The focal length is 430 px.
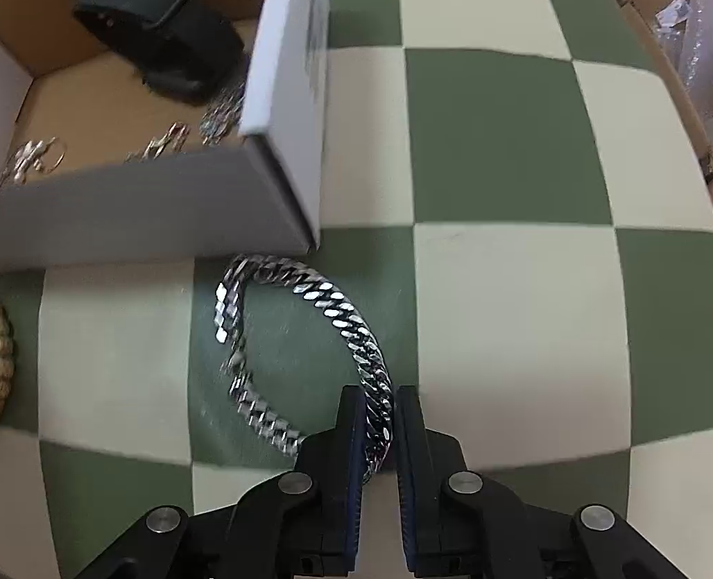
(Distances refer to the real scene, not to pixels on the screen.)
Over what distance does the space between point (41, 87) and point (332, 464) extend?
0.776 feet

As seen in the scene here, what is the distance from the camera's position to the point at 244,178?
0.276 feet

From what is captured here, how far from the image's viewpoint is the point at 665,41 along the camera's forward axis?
49.7 centimetres

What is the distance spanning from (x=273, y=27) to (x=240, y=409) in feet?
0.354

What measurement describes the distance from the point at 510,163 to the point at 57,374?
0.619 feet

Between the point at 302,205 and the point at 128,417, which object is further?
the point at 128,417

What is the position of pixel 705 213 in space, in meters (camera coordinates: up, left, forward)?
(0.032, -0.145, 0.132)

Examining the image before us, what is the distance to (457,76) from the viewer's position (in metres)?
0.149

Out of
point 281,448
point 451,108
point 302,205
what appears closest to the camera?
point 302,205

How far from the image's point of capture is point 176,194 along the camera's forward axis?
0.089 m

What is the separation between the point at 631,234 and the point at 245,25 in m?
0.181

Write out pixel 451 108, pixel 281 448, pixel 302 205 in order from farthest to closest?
pixel 451 108 > pixel 281 448 > pixel 302 205

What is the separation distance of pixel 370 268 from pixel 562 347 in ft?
0.223

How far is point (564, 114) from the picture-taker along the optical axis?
144 mm

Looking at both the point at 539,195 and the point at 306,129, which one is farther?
the point at 539,195

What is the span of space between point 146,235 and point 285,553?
0.095 metres

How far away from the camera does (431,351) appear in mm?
129

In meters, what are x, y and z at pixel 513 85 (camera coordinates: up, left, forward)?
(0.081, -0.061, 0.147)

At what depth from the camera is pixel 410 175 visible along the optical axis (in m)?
0.141

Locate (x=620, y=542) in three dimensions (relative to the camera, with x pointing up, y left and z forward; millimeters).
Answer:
(-41, -42, 50)

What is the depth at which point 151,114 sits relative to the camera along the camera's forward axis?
154 millimetres

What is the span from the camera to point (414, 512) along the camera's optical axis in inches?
2.79

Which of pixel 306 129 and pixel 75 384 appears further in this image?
pixel 75 384
